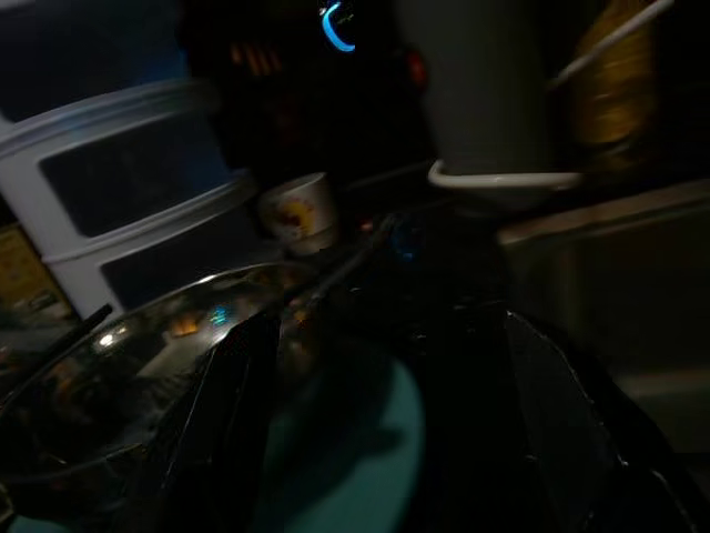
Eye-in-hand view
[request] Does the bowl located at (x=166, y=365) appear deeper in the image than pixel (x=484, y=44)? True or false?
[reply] False
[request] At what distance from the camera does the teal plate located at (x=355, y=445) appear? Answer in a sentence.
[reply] The teal plate located at (x=355, y=445) sits about 7.5 inches away.
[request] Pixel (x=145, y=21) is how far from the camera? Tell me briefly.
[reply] Somewhere near 16.9 inches.
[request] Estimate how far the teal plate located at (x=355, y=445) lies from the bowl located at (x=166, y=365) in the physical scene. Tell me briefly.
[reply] Around 5.0 inches.
